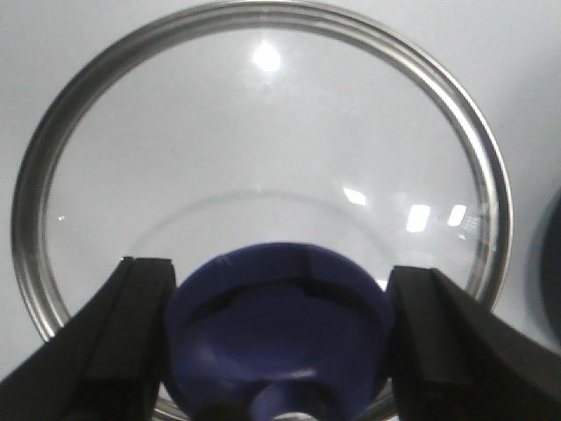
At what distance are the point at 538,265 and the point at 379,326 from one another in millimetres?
195

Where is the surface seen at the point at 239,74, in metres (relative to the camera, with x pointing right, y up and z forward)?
(-0.022, 0.062, 0.228)

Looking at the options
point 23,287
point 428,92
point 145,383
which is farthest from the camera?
point 428,92

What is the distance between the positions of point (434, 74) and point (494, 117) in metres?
0.060

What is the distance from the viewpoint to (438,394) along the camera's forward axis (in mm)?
80

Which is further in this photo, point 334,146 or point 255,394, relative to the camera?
point 334,146

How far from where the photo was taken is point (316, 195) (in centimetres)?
23.6

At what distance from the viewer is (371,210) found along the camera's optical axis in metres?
0.239

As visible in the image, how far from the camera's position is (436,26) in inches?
9.17

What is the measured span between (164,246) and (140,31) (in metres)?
0.117

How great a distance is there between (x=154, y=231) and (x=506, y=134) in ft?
0.659

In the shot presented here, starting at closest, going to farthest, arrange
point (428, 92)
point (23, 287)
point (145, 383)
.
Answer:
1. point (145, 383)
2. point (23, 287)
3. point (428, 92)

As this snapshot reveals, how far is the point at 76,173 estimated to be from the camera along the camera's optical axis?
0.227 meters

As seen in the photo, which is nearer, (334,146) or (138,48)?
(138,48)

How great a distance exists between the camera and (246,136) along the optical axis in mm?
231

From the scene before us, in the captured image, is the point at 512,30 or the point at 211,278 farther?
the point at 512,30

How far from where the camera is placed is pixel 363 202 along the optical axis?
9.38 inches

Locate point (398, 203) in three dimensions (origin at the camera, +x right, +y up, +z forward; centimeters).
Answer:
(6.5, -0.7, 23.9)

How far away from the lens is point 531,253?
24.9 cm

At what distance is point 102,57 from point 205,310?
10.5 centimetres

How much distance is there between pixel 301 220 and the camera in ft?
0.777

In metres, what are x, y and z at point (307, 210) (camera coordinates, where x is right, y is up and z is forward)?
(0.014, -0.011, 0.237)

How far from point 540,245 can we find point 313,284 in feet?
0.671
